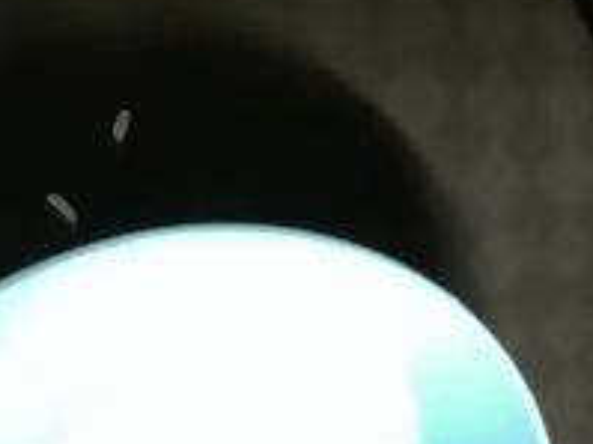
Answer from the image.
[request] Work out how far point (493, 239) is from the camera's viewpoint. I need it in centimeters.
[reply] Seen from the camera, point (493, 239) lies at a depth of 21.0 cm.
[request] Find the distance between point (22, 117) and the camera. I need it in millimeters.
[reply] From the viewpoint of this photo, point (22, 117) is 188 mm away.
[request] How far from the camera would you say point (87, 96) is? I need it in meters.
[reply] Relative to the camera, point (87, 96) sits at a depth of 0.189 m.
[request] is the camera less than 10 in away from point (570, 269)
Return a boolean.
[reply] True
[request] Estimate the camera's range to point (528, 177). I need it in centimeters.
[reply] Looking through the camera, point (528, 177) is about 20.9 cm away.
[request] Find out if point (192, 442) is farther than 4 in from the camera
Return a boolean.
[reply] True
